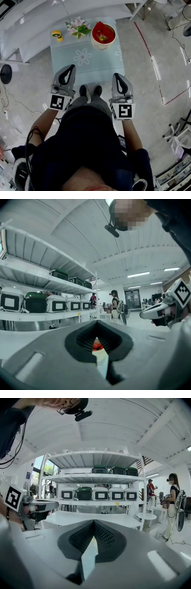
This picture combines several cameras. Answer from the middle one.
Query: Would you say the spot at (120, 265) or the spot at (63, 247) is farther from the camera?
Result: spot at (120, 265)
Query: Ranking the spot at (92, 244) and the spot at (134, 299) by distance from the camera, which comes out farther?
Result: spot at (134, 299)
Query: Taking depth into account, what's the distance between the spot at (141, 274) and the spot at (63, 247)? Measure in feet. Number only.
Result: 11.2
